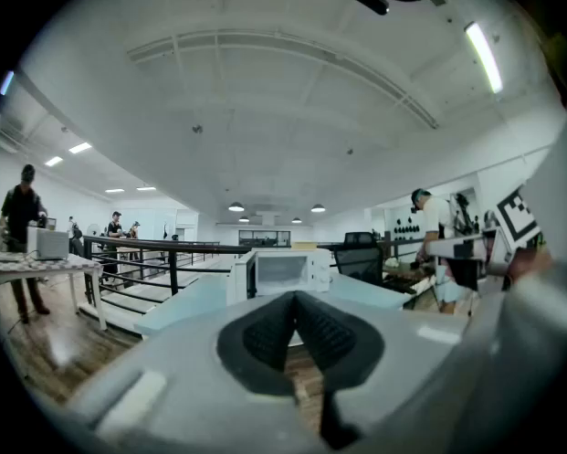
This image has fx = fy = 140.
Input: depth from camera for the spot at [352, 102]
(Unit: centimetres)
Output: Somewhere near 194.0 centimetres.
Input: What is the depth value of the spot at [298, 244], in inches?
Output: Approximately 36.4 inches.
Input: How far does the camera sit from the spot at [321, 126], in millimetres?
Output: I'd estimate 2562 millimetres.
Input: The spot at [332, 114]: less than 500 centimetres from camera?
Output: Yes.
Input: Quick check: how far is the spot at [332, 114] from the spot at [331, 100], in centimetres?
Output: Looks like 31.0 centimetres.
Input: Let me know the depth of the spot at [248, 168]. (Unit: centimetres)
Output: About 384.8 centimetres from the camera.
